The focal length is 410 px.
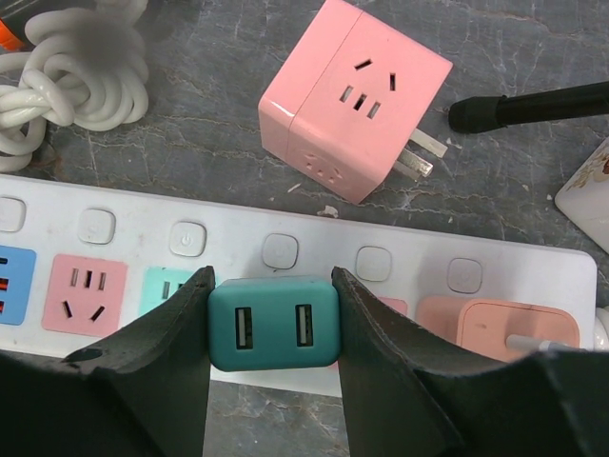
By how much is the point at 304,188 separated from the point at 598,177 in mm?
138

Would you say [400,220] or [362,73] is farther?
[400,220]

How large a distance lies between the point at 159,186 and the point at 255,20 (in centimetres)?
10.7

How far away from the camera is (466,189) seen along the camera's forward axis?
22.4 centimetres

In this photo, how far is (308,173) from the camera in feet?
0.689

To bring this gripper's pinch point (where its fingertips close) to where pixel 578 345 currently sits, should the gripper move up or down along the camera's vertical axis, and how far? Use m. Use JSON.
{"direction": "down", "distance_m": 0.021}

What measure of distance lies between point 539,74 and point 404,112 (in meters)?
0.122

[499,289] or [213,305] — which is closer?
[213,305]

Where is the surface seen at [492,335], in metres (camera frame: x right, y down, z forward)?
(0.063, 0.036, 0.141)

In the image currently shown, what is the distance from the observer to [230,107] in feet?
0.726

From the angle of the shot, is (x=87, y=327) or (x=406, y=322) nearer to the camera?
(x=406, y=322)

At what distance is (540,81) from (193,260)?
21.1 cm

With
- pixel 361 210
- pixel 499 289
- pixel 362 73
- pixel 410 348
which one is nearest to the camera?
pixel 410 348

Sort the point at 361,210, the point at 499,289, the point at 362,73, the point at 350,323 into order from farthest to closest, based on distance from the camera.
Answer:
the point at 361,210, the point at 499,289, the point at 362,73, the point at 350,323

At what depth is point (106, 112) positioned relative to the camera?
19.6 cm

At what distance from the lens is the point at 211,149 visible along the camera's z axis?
0.218 meters

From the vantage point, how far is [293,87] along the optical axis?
0.162m

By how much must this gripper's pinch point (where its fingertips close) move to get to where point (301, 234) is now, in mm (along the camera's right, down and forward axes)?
(9, -15, 36)

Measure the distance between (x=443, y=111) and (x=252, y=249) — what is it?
0.131 metres

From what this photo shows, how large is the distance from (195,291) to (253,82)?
0.482 ft

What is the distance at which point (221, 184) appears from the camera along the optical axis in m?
0.216

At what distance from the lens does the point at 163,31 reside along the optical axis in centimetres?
22.4

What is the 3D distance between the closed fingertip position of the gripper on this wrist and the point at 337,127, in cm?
6.3

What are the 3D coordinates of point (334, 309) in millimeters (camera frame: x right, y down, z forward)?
(9, 24, 122)

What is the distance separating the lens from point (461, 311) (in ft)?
0.472

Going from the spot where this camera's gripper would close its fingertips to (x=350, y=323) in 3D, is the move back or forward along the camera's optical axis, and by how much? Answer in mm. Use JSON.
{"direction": "back", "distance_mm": 39}

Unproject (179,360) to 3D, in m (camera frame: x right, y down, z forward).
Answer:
(-0.027, 0.028, 0.086)
